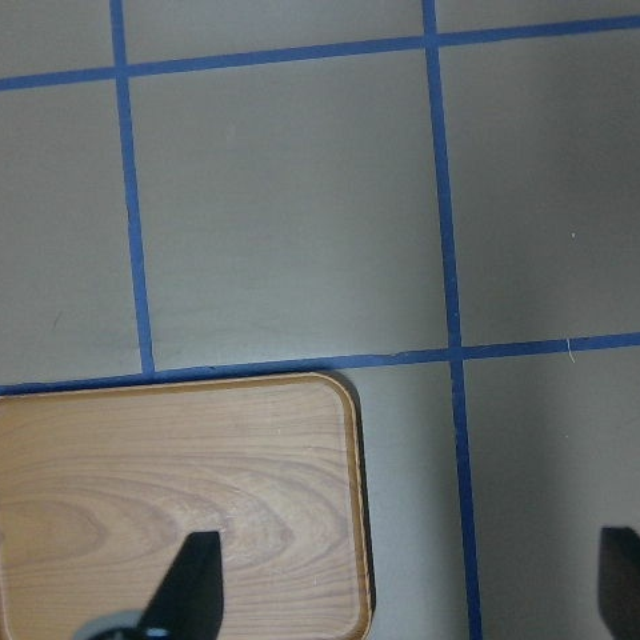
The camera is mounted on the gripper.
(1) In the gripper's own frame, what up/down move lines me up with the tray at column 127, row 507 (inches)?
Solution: 5.0 inches down.
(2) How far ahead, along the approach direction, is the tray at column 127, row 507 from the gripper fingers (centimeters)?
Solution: About 32.3 centimeters.
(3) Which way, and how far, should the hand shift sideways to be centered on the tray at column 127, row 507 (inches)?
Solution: 7.8 inches to the left.
